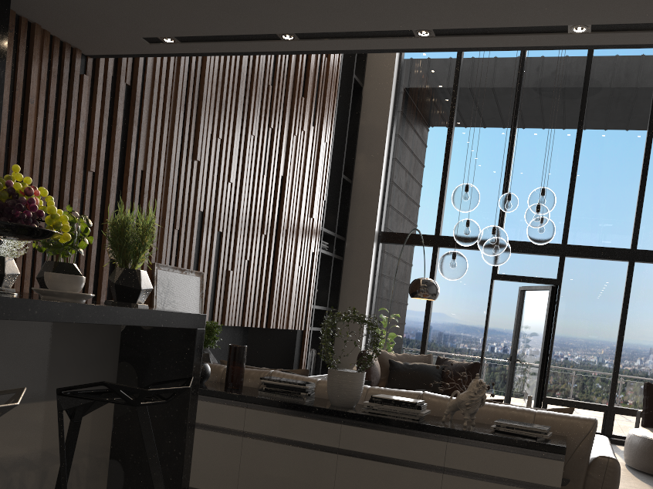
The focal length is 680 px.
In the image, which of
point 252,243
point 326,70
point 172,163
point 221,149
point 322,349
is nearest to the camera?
point 322,349

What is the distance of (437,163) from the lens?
9916 millimetres

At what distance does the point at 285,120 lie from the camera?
24.0ft

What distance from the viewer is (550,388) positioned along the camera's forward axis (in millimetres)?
8918

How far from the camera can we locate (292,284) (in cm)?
777

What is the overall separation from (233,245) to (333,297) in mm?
3593

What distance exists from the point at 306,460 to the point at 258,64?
426 cm

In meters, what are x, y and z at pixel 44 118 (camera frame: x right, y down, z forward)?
(-1.66, -0.73, 4.22)

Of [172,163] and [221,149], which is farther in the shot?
[221,149]

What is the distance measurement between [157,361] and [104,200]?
272cm

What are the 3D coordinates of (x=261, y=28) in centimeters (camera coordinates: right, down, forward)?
(-34, -111, 380)

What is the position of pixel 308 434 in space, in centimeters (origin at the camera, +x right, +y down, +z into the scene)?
(-10, 103, 358)

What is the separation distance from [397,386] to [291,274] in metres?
1.77

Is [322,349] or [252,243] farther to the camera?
[252,243]

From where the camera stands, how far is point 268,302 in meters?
7.26

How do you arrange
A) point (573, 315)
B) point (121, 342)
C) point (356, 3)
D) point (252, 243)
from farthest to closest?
1. point (573, 315)
2. point (252, 243)
3. point (356, 3)
4. point (121, 342)

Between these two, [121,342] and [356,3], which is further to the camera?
[356,3]

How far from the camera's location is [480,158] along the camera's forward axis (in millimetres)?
9714

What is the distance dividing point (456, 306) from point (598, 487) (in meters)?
6.12

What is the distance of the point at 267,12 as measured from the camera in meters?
3.60

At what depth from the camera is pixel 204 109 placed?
19.0 ft

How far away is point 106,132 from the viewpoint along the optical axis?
15.6 feet

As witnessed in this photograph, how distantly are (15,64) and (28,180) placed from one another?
2.34 m
